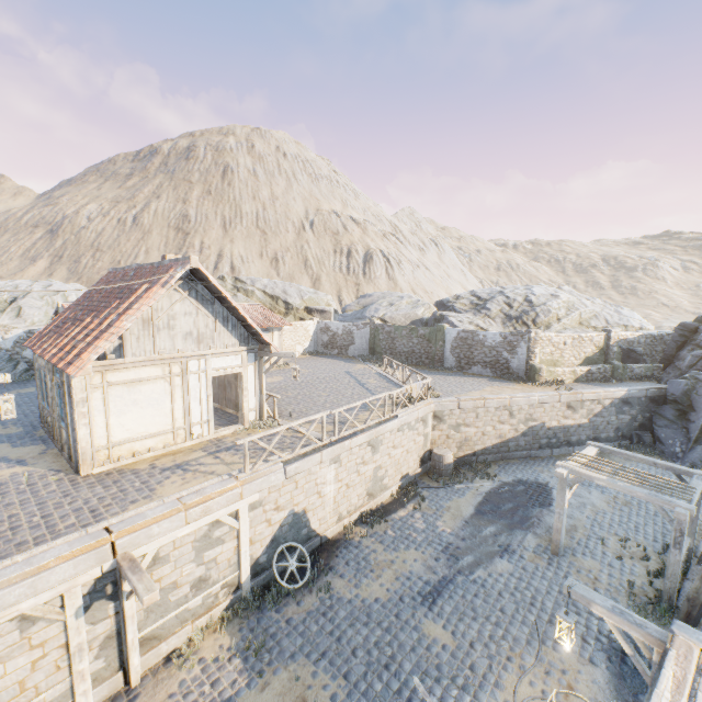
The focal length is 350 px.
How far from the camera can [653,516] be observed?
13680 millimetres

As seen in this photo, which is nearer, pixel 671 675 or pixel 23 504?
pixel 671 675

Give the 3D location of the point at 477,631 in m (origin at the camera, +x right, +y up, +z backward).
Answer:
(3.17, -7.01, -8.78)

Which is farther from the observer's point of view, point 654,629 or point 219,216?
point 219,216

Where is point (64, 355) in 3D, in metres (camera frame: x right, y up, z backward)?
(-7.99, -0.14, -9.77)

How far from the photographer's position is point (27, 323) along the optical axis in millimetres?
22688

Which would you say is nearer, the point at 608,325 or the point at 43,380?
the point at 43,380

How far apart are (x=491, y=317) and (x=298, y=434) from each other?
75.5 feet

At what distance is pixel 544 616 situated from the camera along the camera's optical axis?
30.2ft

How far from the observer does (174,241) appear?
5762cm

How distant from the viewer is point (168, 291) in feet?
34.9

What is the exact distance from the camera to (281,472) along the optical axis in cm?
1010

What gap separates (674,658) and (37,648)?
10.3 meters

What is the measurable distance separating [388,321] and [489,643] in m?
24.4

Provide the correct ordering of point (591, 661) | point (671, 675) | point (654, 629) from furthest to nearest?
point (591, 661)
point (654, 629)
point (671, 675)

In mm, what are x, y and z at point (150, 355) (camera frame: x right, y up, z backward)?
(-5962, -147, -10453)

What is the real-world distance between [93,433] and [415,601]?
9.96 m

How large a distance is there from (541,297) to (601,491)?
20530 mm

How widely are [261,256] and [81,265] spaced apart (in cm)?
2640

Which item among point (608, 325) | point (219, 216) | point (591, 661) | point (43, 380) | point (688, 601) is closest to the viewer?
point (591, 661)

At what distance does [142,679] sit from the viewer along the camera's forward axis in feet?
24.8

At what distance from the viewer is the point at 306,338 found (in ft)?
104

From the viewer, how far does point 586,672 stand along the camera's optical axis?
25.7 ft
